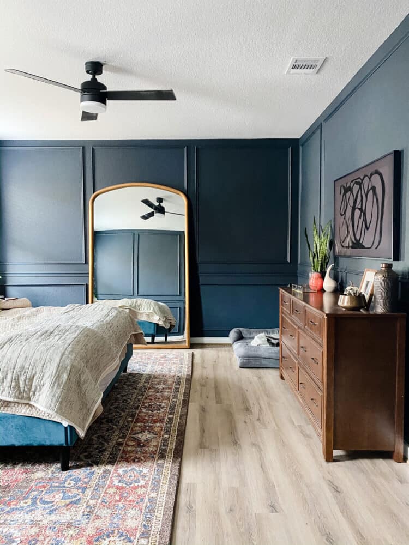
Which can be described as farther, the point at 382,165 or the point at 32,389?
the point at 382,165

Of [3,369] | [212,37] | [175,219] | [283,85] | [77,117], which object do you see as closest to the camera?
[3,369]

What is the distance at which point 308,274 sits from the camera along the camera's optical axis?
14.6ft

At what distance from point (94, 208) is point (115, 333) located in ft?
7.99

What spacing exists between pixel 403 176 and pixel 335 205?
1128 millimetres

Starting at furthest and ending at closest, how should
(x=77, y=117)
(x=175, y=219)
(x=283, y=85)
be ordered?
(x=175, y=219)
(x=77, y=117)
(x=283, y=85)

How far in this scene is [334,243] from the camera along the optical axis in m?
3.53

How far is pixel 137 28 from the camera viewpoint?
239 cm

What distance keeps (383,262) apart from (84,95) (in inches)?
86.4

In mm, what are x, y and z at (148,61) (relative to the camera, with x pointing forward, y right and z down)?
(2801, -379, -1420)

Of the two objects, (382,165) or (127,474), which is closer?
(127,474)

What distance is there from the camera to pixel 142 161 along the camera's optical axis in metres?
4.88

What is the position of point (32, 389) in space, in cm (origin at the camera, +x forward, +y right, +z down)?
(202, -83, 57)

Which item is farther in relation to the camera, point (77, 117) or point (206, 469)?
point (77, 117)

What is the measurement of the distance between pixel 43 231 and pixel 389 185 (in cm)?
387

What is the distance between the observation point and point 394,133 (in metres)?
2.43

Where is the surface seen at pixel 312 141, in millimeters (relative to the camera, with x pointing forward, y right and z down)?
(4309, 1113, -1350)

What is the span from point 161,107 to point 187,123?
54cm

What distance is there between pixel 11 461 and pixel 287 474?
1.45m

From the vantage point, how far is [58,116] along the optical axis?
13.1ft

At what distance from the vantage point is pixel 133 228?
4.70 meters

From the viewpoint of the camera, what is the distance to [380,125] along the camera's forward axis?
2607mm

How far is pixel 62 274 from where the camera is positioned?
16.2 feet
